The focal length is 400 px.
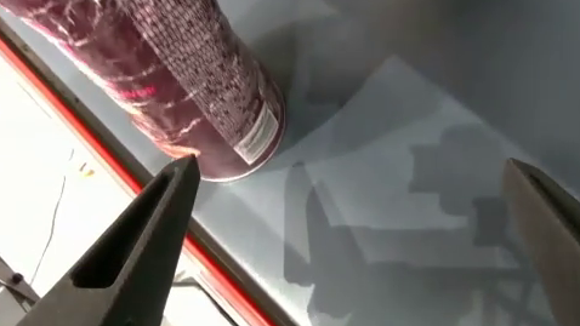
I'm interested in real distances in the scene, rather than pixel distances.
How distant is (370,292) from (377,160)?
7.1cm

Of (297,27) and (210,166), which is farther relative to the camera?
(297,27)

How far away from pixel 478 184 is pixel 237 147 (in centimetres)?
12.8

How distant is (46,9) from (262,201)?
0.460 feet

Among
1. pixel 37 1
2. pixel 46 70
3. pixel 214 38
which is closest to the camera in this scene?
pixel 37 1

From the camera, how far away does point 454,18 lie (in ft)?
0.768

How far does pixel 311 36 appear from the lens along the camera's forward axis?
24.6 cm

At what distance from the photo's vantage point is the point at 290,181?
220 millimetres

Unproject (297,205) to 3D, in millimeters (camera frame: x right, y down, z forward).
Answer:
(5, 23, 215)

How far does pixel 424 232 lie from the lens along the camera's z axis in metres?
0.200

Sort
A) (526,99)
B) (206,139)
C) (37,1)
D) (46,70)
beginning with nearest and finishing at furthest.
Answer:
(37,1), (206,139), (526,99), (46,70)

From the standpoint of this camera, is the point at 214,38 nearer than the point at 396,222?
Yes

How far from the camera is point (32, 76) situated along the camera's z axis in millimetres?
264

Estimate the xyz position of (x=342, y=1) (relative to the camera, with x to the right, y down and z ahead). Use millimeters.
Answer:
(33, -101, 250)

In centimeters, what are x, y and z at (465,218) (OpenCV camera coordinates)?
(9.2, 2.9, 19.9)

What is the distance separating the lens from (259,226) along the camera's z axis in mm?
217

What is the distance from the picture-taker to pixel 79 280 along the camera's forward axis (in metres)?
0.081

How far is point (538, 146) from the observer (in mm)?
205

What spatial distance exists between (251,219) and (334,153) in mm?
58

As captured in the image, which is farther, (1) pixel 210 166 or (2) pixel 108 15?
(1) pixel 210 166

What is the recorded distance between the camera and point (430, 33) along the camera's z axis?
234 mm

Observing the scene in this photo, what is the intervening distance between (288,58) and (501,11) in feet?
0.432
